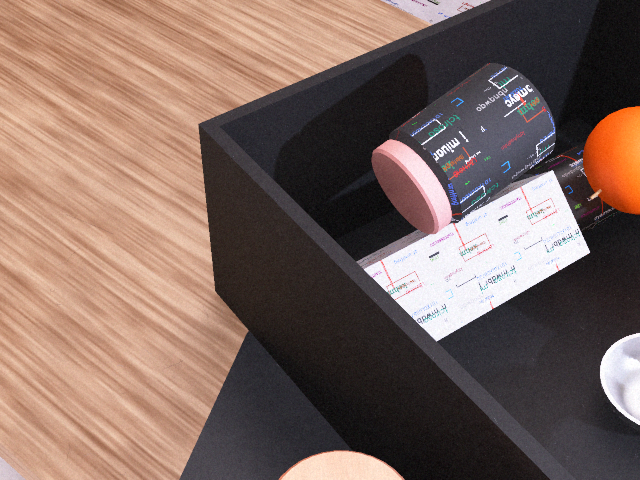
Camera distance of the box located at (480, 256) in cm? The camera is 76.9 centimeters from the box located at (480, 256).
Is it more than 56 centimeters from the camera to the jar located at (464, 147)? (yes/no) Yes.
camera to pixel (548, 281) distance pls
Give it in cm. Around 85.8 centimeters.
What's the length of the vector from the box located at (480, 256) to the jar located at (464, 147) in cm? 9.1 centimeters
